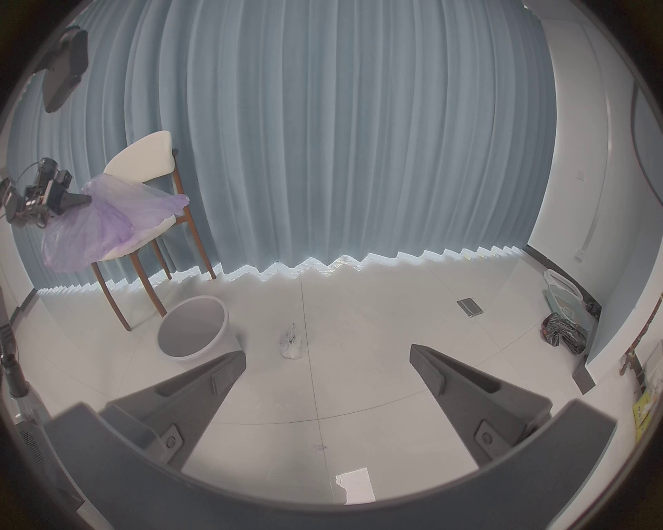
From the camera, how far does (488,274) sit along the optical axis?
996 millimetres

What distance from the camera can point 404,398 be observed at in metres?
0.461

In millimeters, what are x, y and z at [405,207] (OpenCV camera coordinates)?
(400, -318, 917)

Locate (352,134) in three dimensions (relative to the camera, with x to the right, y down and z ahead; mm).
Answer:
(91, -585, 685)

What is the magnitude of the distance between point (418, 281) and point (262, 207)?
0.914m

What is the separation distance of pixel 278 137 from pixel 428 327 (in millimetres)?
1010

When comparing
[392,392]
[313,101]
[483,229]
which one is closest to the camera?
[392,392]

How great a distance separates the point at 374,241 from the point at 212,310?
881 mm

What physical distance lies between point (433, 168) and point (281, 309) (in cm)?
105.4

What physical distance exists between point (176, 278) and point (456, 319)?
158.1cm

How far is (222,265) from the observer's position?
891 millimetres

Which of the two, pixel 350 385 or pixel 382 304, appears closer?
pixel 350 385

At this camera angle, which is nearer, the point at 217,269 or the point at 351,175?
the point at 351,175

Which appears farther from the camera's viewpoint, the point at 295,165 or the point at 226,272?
the point at 226,272

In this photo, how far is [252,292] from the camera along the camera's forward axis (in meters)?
0.860

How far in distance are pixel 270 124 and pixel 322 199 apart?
41.1 centimetres

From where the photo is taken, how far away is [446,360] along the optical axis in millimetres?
69

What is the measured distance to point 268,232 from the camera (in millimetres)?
912

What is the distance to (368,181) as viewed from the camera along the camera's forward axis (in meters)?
0.802

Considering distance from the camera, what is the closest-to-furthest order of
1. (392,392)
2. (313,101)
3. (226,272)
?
(392,392), (313,101), (226,272)

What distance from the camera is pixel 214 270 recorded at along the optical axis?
0.966 m

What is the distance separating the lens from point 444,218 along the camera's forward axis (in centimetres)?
99.3

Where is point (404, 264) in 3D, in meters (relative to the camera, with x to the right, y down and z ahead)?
(0.459, -0.010, 1.086)
